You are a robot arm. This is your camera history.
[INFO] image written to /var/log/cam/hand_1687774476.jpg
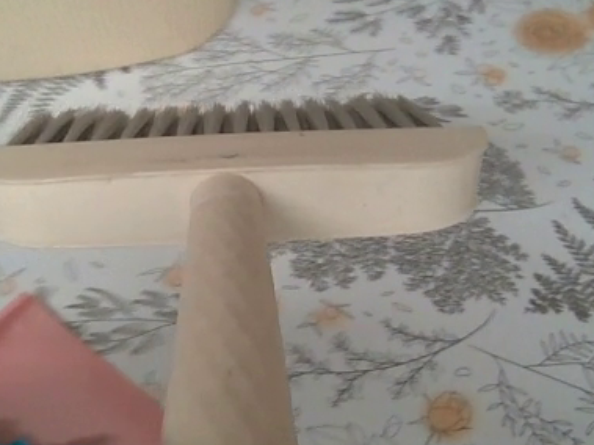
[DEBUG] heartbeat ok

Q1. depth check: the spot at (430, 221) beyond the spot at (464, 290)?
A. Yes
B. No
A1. B. No

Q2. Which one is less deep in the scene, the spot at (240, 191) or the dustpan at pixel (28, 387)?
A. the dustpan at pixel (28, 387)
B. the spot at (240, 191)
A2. B. the spot at (240, 191)

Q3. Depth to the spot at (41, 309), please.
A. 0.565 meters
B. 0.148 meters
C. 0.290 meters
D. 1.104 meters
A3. C. 0.290 meters

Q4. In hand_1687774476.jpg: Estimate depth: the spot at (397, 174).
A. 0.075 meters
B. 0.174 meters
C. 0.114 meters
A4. B. 0.174 meters

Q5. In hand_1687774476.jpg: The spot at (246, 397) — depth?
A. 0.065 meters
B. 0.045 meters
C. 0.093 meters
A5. C. 0.093 meters

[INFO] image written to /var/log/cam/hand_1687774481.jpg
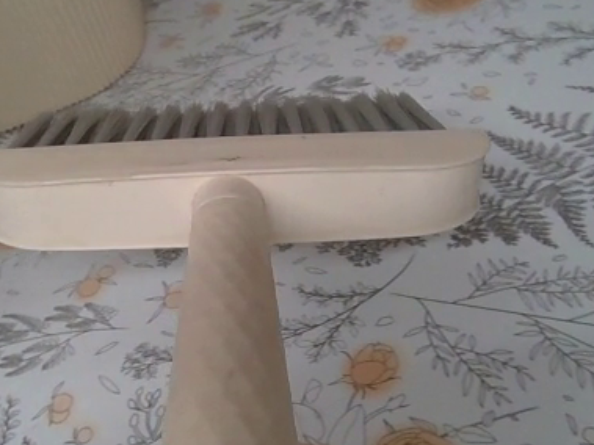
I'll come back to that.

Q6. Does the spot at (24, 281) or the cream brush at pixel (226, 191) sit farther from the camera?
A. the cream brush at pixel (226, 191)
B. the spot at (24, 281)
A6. B. the spot at (24, 281)

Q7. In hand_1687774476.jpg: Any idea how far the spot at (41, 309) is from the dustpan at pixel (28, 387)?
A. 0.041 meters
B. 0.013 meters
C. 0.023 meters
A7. A. 0.041 meters

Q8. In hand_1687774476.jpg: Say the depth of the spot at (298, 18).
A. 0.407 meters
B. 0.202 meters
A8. A. 0.407 meters

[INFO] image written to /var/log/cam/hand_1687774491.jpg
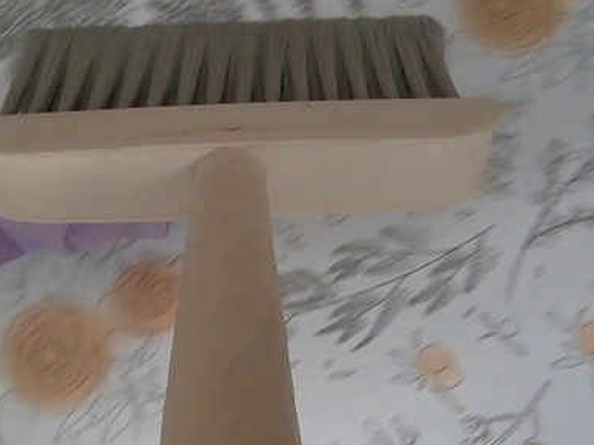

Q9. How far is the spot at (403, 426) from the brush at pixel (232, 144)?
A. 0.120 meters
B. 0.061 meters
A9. A. 0.120 meters

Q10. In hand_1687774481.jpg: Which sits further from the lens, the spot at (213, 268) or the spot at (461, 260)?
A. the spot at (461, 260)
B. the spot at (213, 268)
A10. A. the spot at (461, 260)

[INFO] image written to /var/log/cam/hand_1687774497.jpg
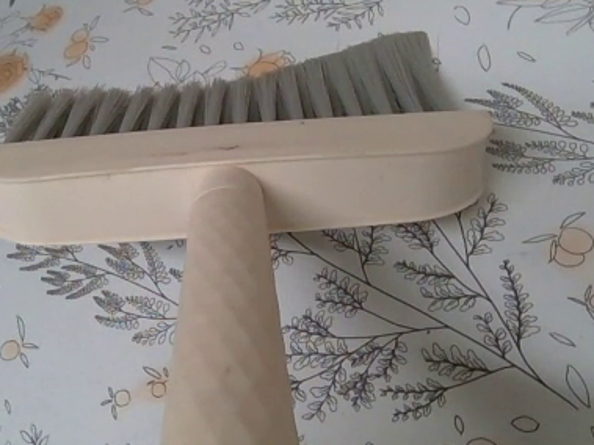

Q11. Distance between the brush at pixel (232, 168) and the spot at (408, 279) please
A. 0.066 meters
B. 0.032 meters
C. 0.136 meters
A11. A. 0.066 meters

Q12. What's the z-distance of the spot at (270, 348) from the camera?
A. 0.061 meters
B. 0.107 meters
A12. B. 0.107 meters

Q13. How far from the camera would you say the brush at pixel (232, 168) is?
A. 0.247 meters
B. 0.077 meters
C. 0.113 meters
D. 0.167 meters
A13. D. 0.167 meters

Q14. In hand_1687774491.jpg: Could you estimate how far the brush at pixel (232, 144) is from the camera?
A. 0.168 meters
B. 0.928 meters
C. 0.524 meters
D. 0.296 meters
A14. A. 0.168 meters

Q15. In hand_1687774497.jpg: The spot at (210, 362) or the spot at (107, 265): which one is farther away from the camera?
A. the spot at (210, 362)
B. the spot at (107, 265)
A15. B. the spot at (107, 265)

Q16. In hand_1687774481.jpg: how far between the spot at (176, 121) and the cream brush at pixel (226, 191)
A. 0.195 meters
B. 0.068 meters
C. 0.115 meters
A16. B. 0.068 meters

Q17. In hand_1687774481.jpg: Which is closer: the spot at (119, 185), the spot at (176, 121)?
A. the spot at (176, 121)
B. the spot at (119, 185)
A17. B. the spot at (119, 185)

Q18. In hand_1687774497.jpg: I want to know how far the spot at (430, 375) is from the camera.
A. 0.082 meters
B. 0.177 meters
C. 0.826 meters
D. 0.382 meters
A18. B. 0.177 meters

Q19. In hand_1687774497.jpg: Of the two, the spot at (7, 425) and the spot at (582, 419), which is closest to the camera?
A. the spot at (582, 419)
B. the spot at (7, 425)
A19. A. the spot at (582, 419)

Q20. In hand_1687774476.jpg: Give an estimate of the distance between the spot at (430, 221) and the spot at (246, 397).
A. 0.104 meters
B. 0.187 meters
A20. A. 0.104 meters

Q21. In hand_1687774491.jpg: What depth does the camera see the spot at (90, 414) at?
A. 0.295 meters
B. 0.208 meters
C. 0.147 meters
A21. B. 0.208 meters

